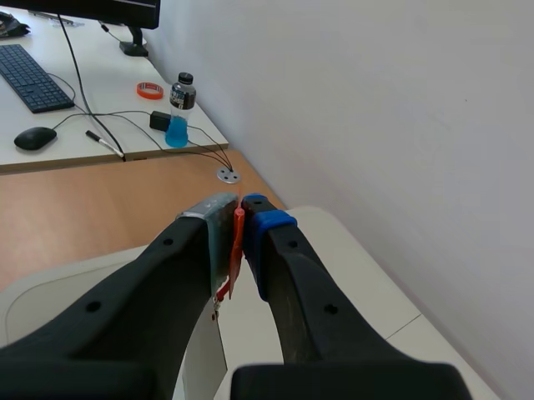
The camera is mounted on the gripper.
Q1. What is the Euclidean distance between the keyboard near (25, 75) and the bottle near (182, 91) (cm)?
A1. Approx. 56.1cm

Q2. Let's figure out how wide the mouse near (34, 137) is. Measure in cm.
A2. Approx. 6.1cm

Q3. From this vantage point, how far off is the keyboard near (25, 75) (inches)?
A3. Approx. 40.5in

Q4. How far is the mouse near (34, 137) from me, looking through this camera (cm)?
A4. Approx. 82.7cm

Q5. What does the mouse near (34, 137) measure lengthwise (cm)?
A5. Approx. 9.2cm

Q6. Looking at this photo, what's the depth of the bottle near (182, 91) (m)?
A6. Approx. 0.905m

